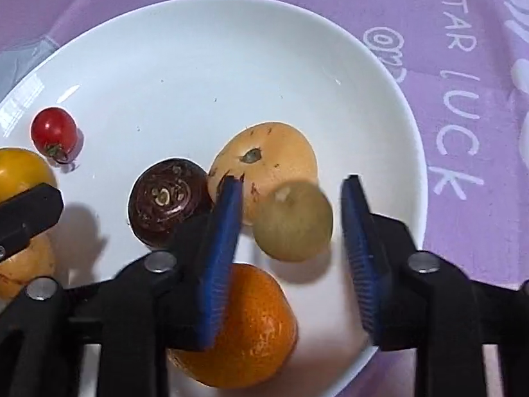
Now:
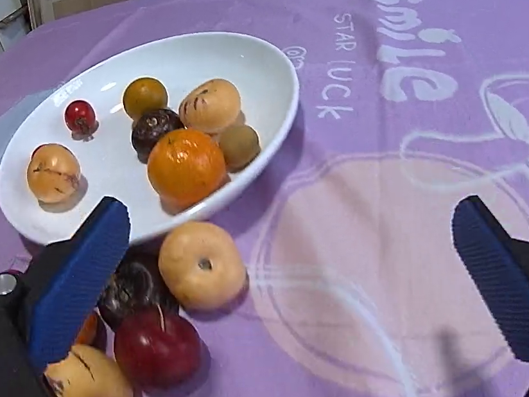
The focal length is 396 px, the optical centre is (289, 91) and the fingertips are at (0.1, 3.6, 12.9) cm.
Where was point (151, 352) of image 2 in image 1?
out of view
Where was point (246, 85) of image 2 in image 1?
[320, 118]
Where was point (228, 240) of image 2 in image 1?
out of view
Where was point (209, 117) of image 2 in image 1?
[262, 213]
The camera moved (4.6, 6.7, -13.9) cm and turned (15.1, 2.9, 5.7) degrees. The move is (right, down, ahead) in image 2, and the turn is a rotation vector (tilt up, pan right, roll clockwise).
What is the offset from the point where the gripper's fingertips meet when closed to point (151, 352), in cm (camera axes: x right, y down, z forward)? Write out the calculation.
Same point in image 1: out of view, so can't triangulate
Depth by eye ≈ 13.1 cm
Right of the camera ≈ -5.8 cm
Down from the camera ≈ 10.9 cm
Offset = (right, down, depth) - fingertips = (-5.8, 10.9, 13.1) - (0.1, 3.6, 12.9) = (-5.9, 7.3, 0.2) cm
Between the fingers? no
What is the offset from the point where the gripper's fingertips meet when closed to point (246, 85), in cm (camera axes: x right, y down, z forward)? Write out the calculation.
Same point in image 1: (320, 118)
Lens distortion: small
Corrected for the turn = (320, 118) rotated by (-15.1, -2.9, -5.7) degrees = (309, 224)
Shift in y = 224 - 85 = 139 px
Pixels from centre = 224 - 91 = 133 px
Depth = (focal length * move down - pixels from centre * move ahead) / shift = (396 * 6.7 - 133 * (-13.9)) / 139 = (2653.2 - (-1848.7)) / 139 = 4501.9 / 139 = 32.4 cm
Right of the camera = (x - centre x) * depth / focal length = (246 - 289) * 32.4 / 396 = -3.5 cm
Down from the camera = (y - centre y) * depth / focal length = (85 - 91) * 32.4 / 396 = -0.5 cm
Offset = (right, down, depth) - fingertips = (-3.5, -0.5, 32.4) - (0.1, 3.6, 12.9) = (-3.6, -4.1, 19.5) cm
Between the fingers? no
